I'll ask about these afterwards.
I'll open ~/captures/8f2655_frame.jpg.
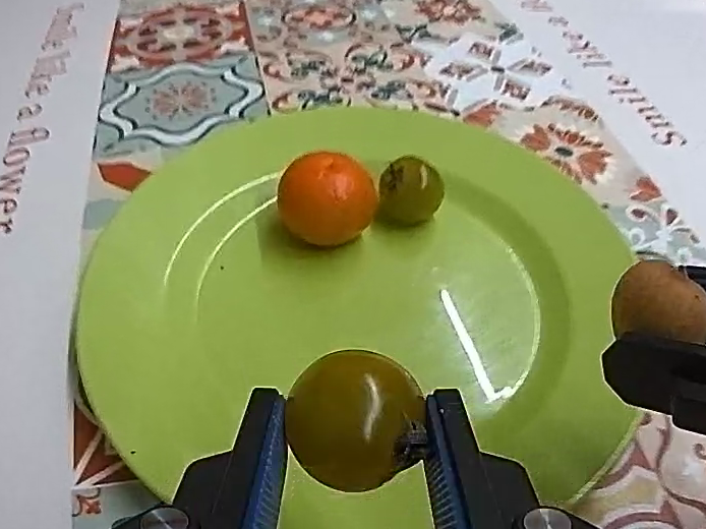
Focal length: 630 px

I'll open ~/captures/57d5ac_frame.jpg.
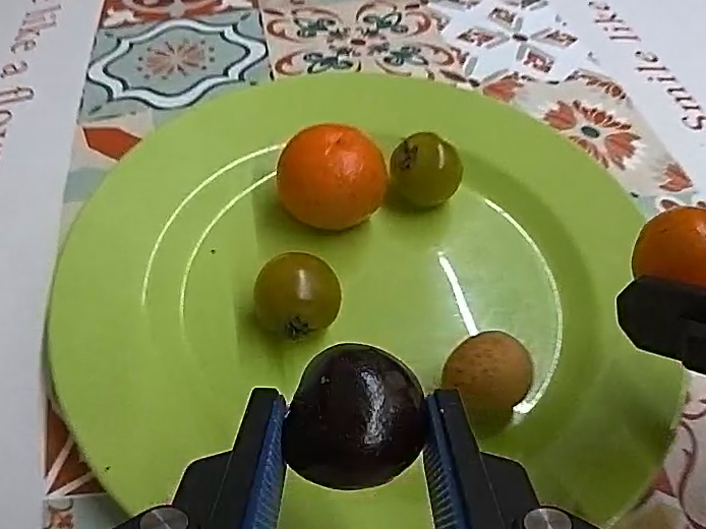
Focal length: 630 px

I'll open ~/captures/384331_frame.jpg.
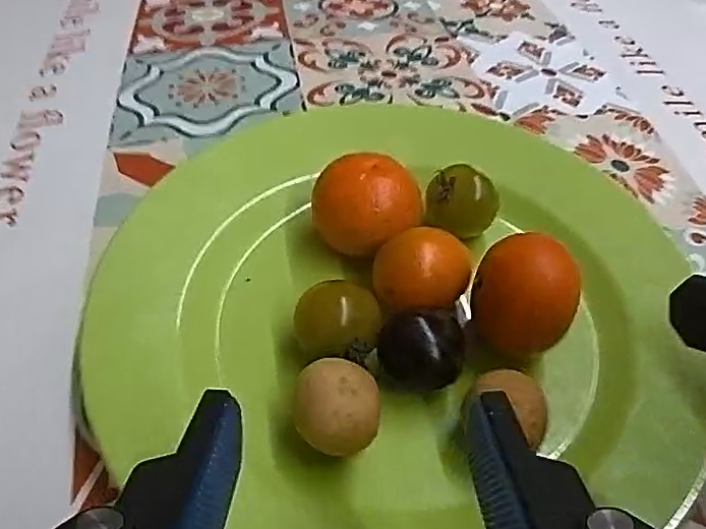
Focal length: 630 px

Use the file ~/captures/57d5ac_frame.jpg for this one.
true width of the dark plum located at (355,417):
27 millimetres.
